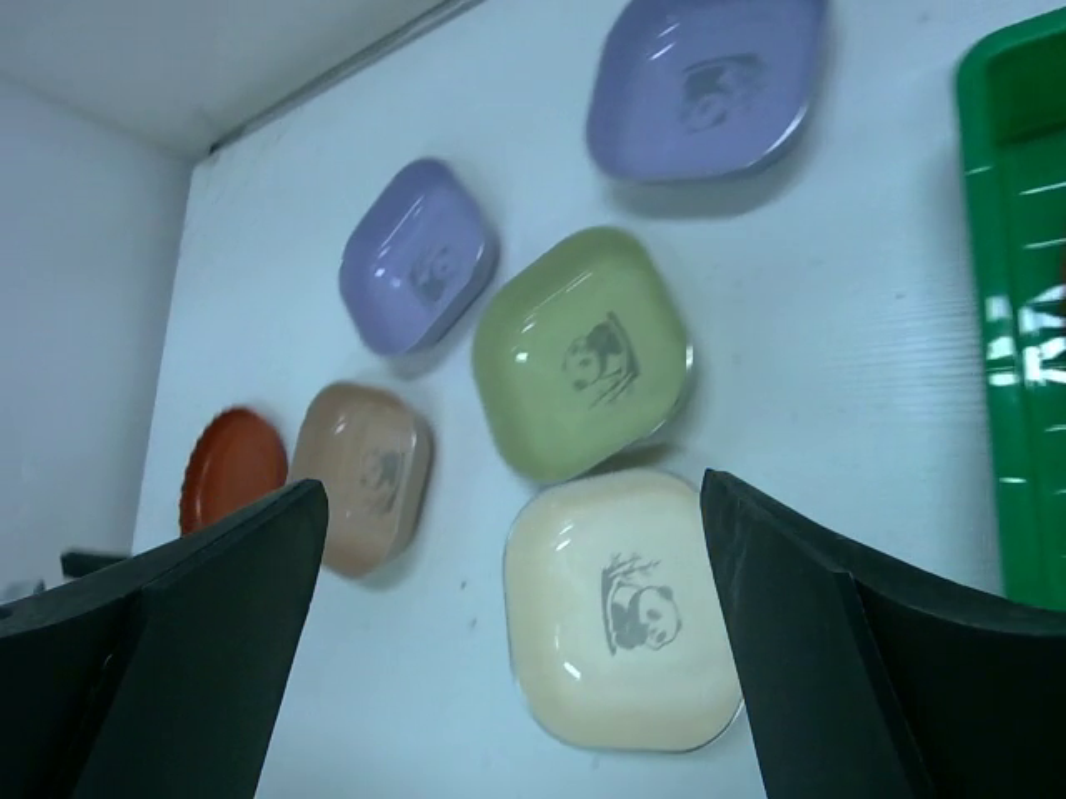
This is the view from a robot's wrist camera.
### In the real world, how wide is the lavender dish at (x=420, y=253)? (in m)
0.140

### Tell me the distance from the viewpoint to the red-orange plate at (x=239, y=465). (in m)
0.656

### The green plastic bin at (x=1011, y=75) and the tan dish at (x=363, y=445): which is further from the camera?
tan dish

